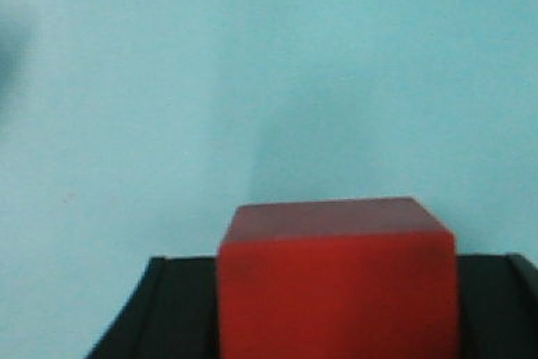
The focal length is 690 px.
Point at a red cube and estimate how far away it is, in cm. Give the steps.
Location: (338, 290)
Edge pixels: (222, 342), (456, 333)
Apparent span = √((456 − 222)² + (342 − 333)²) = 234 px
Physical span ≈ 3.3 cm
Depth = focal length × physical span / apparent span = 690 × 3.3 / 234 = 9.7 cm
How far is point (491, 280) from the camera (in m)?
0.109
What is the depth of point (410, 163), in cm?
15.5
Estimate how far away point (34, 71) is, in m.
0.149
